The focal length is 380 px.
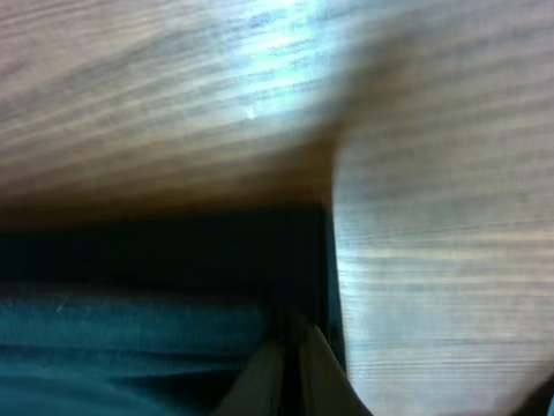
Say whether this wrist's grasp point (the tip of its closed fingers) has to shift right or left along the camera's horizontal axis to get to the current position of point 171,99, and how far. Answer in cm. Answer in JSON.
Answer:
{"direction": "left", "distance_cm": 5.5}

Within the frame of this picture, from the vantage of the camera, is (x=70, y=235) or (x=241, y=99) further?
(x=70, y=235)

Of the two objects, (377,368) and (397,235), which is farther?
(377,368)

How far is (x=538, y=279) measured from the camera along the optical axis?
0.192 meters

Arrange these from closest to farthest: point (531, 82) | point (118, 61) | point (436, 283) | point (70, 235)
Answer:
point (531, 82) → point (118, 61) → point (436, 283) → point (70, 235)

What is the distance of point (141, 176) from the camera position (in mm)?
210

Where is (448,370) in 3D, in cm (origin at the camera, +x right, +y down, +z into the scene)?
(10.8, 10.2, 23.1)

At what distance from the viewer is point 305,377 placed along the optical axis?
6.5cm

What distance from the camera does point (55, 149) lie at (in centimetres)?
21.3

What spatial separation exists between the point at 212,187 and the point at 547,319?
0.200 meters

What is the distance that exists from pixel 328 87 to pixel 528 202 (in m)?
0.111

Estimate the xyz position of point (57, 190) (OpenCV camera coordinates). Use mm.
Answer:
(-130, -11, 225)

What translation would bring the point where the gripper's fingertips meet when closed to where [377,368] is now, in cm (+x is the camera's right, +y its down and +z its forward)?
(6.3, 7.0, 14.7)

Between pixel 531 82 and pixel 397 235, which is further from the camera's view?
pixel 397 235

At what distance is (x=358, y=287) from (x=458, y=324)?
63mm

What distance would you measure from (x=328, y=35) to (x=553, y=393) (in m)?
0.250

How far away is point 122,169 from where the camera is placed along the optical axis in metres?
0.210

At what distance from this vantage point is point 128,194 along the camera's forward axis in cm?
21.7

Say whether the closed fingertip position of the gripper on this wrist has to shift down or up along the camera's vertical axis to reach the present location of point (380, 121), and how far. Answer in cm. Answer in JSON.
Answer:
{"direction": "up", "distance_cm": 7.4}

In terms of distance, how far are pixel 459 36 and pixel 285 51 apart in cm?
7.3

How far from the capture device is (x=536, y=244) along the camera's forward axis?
0.183 metres

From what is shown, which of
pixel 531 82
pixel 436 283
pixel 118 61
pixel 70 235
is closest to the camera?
pixel 531 82

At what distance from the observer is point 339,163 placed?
184mm

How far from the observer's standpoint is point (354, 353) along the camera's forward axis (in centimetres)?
24.0

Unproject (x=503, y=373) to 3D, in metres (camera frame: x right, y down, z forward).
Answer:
(0.140, 0.102, 0.224)

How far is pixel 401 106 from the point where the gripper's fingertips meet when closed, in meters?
0.120
